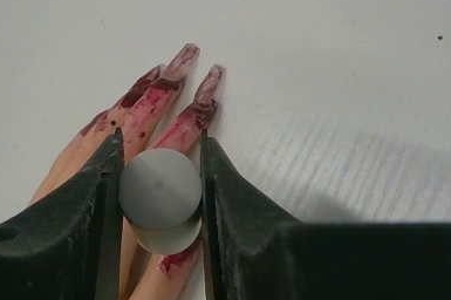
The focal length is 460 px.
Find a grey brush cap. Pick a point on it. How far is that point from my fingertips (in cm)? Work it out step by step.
Where the fingertips would meet: pixel (164, 149), depth ≈ 14.9 cm
Grey brush cap: pixel (161, 197), depth ≈ 12.1 cm
Ahead = object depth - fingertip depth = 12.1 - 14.9 = -2.8 cm
Right of the fingertips ≈ 0.0 cm
Down from the fingertips ≈ 0.9 cm
Total distance = √(ahead² + right² + down²) = √((-2.8)² + 0.0² + 0.9²) = 2.9 cm
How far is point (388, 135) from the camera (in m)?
0.17
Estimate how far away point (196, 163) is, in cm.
21.0
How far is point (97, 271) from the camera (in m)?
0.09
